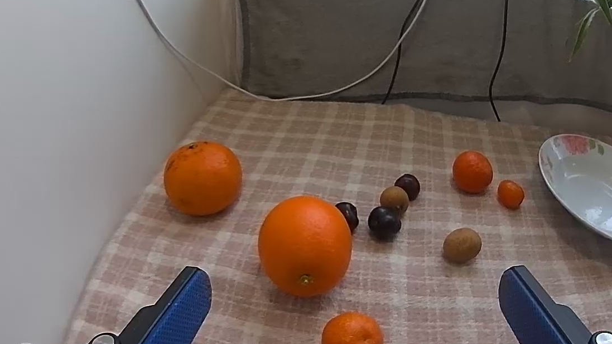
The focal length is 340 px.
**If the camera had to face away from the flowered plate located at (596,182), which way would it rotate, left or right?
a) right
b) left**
b)

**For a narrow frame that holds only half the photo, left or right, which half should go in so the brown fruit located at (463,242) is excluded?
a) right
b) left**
b)

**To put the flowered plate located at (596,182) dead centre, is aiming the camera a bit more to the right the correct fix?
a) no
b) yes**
b)

